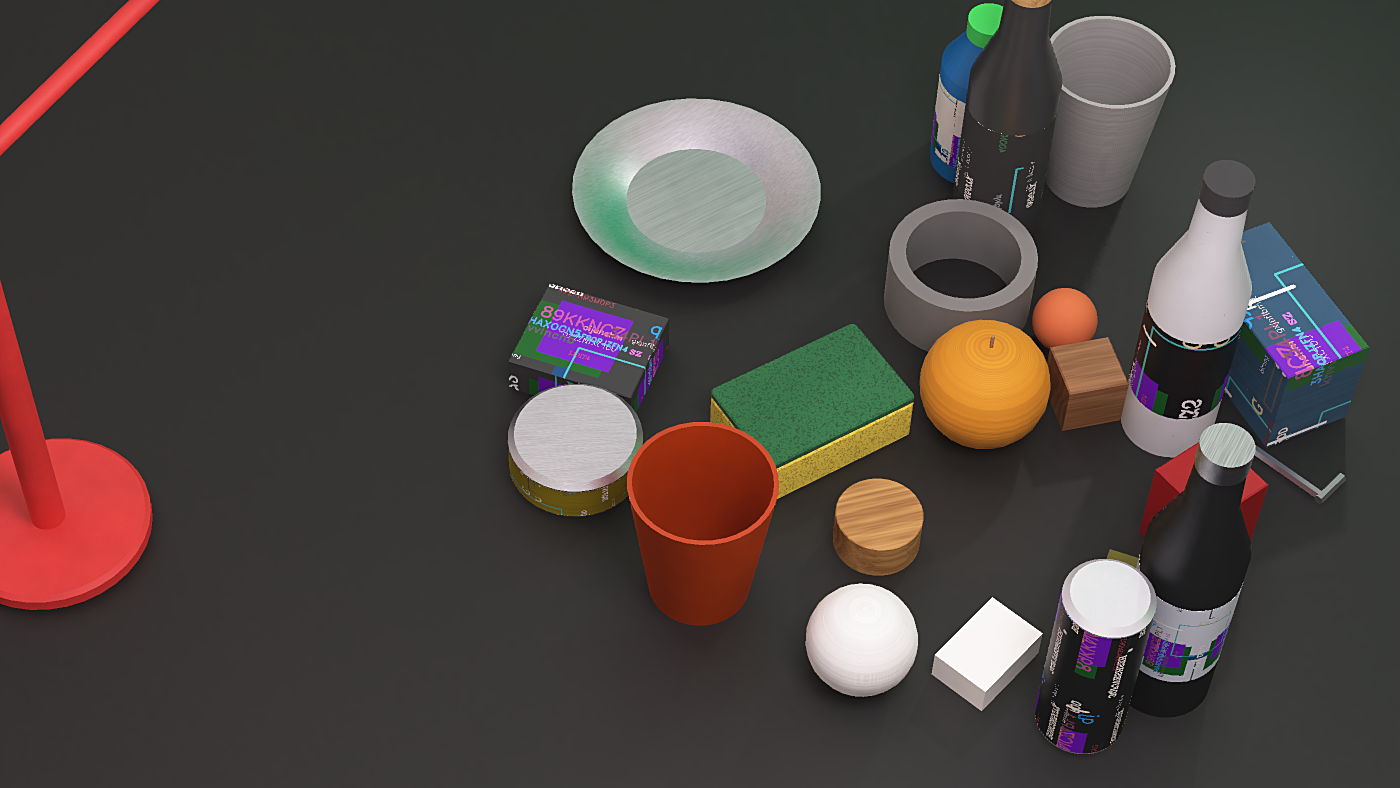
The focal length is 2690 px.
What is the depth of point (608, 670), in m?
1.620
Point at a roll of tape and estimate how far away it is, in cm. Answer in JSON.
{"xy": [957, 240], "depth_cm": 181.4}
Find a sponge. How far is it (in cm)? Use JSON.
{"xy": [818, 406], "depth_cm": 169.6}
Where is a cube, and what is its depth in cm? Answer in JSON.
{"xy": [1086, 383], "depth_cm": 171.3}
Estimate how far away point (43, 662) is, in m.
1.614
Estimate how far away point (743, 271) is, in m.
1.796
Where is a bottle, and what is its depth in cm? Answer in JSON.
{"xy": [1192, 320], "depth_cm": 162.2}
